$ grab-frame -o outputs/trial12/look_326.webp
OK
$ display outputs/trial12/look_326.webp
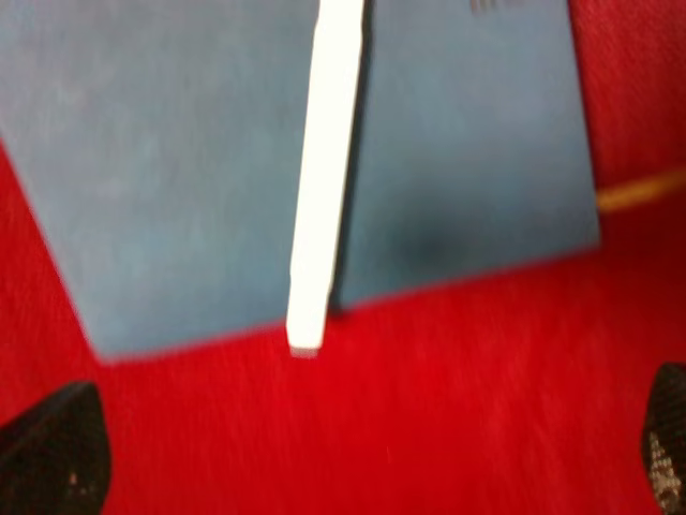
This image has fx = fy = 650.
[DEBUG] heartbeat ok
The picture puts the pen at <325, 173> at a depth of 23.7 centimetres.
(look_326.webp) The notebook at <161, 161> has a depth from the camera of 24.8 centimetres.
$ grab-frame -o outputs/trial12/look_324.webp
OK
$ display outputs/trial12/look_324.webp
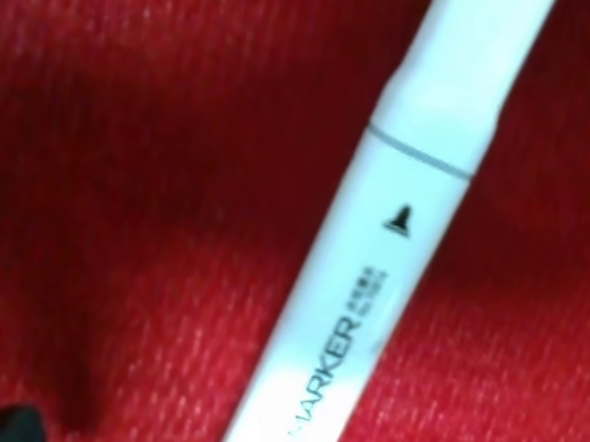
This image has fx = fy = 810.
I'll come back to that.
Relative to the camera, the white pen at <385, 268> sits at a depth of 11.4 centimetres.
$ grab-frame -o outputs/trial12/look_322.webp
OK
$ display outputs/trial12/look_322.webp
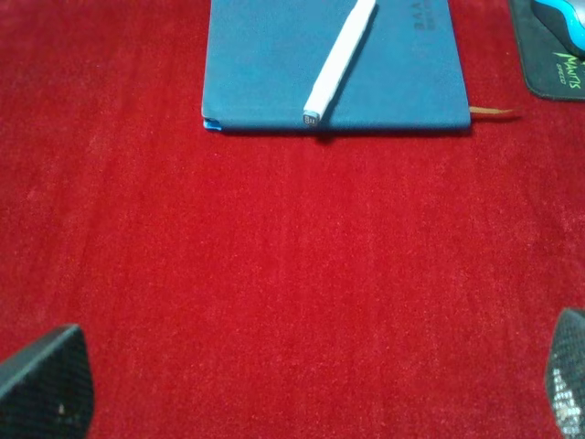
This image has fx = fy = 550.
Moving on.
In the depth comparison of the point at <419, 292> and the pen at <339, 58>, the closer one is the point at <419, 292>.
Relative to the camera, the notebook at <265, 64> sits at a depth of 46.2 centimetres.
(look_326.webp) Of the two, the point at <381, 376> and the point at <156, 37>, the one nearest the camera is the point at <156, 37>.
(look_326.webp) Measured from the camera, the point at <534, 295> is 28.5 centimetres away.
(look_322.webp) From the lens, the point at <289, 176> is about 42.6 centimetres away.
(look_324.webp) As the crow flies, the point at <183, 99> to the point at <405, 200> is 3.7 centimetres.
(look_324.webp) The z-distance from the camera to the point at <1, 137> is 12.5 centimetres.
